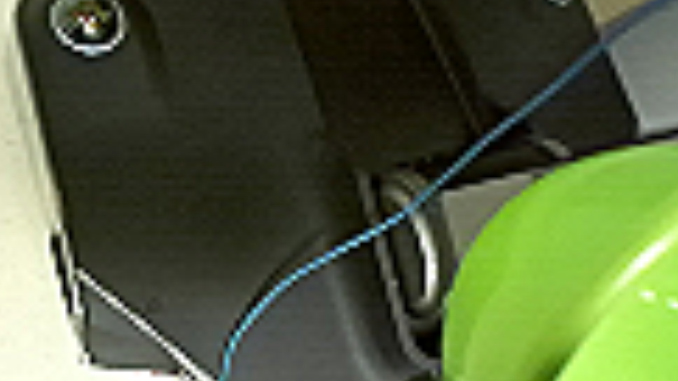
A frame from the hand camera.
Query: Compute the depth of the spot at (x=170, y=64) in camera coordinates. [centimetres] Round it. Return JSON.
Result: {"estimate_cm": 44}
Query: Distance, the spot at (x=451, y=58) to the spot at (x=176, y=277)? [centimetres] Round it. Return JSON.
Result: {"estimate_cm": 38}
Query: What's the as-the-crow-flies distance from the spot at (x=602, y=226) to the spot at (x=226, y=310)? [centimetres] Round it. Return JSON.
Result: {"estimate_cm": 34}
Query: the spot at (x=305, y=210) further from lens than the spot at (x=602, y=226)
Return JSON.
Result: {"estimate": true}
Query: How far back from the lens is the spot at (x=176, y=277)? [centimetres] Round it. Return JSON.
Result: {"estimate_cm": 40}
